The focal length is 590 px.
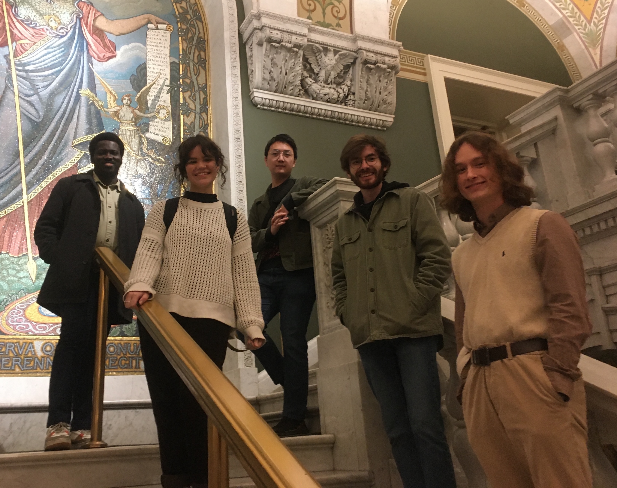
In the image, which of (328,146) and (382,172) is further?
(328,146)

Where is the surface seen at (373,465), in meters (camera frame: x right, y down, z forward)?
(0.25, 0.86, 2.29)

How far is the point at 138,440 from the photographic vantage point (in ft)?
11.5

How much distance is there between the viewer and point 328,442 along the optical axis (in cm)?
245

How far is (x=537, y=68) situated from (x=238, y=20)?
11.3 ft

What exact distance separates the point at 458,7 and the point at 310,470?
5.32 meters

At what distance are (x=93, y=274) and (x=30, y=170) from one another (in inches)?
73.9

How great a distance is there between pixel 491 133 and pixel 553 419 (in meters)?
0.87

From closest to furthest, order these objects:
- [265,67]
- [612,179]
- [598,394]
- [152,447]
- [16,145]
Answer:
[598,394]
[152,447]
[612,179]
[16,145]
[265,67]

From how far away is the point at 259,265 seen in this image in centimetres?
286

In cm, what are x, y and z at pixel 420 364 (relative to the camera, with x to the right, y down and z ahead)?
(37, 40, 194)

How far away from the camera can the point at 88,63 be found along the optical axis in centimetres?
447

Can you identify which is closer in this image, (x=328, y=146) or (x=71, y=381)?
(x=71, y=381)

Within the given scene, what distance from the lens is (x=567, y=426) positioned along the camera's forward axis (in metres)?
1.31

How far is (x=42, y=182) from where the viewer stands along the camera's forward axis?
407 centimetres

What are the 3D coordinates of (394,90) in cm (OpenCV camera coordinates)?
(80, -142, 543)

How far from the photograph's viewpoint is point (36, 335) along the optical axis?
373cm

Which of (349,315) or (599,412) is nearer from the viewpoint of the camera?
(599,412)

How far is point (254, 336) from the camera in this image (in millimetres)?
1999

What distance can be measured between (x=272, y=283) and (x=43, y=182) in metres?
2.20

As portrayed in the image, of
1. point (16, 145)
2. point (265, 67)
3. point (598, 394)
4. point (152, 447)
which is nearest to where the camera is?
point (598, 394)

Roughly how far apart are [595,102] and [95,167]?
2459 mm

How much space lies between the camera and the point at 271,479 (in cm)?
105
